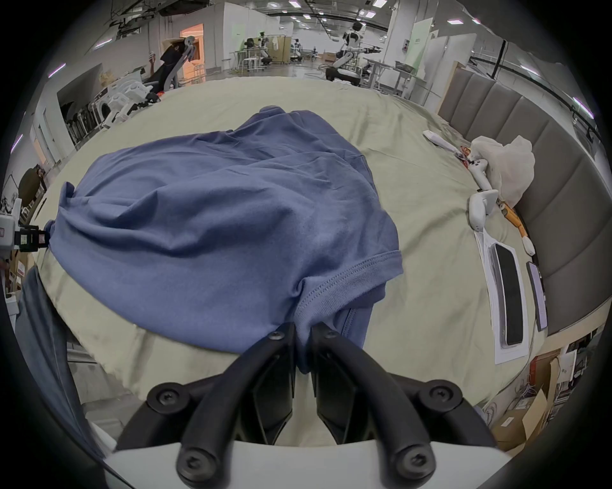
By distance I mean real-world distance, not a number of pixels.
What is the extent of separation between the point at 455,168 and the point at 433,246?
0.976 ft

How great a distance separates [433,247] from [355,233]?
117mm

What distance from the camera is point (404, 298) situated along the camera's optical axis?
0.15 meters

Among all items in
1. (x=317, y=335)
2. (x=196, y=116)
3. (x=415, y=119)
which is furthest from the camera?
(x=415, y=119)

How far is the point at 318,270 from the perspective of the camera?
123 millimetres

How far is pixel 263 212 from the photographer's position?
5.09 inches

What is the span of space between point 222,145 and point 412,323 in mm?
318

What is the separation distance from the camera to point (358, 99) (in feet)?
1.55

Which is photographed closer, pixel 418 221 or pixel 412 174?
pixel 418 221

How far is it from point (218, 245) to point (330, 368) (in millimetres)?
120

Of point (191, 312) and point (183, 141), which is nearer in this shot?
point (191, 312)

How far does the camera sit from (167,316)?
0.11 metres

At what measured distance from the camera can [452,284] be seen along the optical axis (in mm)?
158

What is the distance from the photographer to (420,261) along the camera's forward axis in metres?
0.17

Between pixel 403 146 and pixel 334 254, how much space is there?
322mm

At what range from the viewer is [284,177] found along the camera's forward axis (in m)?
0.17

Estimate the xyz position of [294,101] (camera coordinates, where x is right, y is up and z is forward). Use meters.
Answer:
(-0.030, 0.375, 0.376)

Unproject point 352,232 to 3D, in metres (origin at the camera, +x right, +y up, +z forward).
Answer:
(0.038, 0.010, 0.143)

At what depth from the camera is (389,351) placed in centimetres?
12.2

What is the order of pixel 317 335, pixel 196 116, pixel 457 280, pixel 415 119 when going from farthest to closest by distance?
pixel 415 119, pixel 196 116, pixel 457 280, pixel 317 335

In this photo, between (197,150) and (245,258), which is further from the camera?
(197,150)

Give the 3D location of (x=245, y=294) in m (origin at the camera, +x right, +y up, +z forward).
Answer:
(-0.045, -0.037, 0.127)

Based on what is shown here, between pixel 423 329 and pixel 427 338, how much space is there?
0.034 ft
